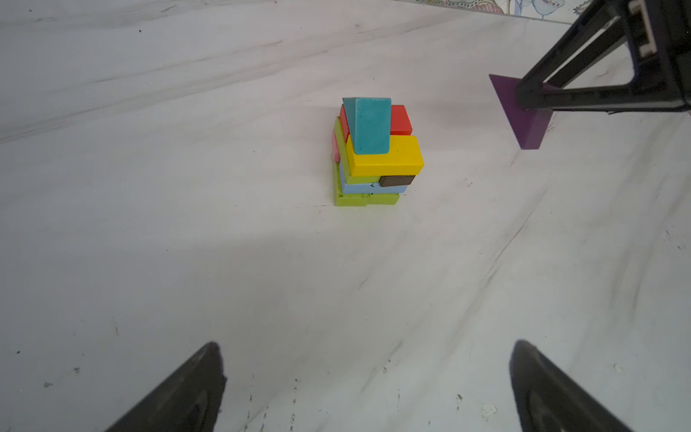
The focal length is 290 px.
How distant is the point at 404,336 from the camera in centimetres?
23.8

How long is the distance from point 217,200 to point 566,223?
36.4 cm

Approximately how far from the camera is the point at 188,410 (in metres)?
0.086

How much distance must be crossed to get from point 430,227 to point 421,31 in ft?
1.047

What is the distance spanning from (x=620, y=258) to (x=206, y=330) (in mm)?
413

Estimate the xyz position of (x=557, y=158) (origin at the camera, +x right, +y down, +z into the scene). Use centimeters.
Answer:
(27.8, -7.1, 35.9)

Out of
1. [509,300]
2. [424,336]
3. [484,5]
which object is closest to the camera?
[424,336]

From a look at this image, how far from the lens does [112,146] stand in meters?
0.267

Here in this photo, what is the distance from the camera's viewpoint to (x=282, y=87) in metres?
0.331

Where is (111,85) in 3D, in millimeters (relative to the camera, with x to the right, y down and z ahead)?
(-224, -119, 294)

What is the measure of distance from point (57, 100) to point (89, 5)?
0.138 m

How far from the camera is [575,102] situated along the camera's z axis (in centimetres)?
15.3

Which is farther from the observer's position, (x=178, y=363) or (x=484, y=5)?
(x=484, y=5)

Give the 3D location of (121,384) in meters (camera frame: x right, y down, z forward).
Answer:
(-0.137, 0.096, 0.201)

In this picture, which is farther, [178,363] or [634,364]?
[634,364]

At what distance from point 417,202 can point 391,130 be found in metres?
0.080

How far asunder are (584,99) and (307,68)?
0.958 ft

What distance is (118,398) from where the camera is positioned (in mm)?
198

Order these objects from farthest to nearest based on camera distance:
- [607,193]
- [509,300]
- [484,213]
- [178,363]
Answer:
[607,193]
[484,213]
[509,300]
[178,363]

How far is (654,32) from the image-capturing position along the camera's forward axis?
0.113 m

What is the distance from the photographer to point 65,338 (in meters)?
0.206

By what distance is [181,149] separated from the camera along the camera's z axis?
277 mm

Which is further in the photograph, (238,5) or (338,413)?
(238,5)
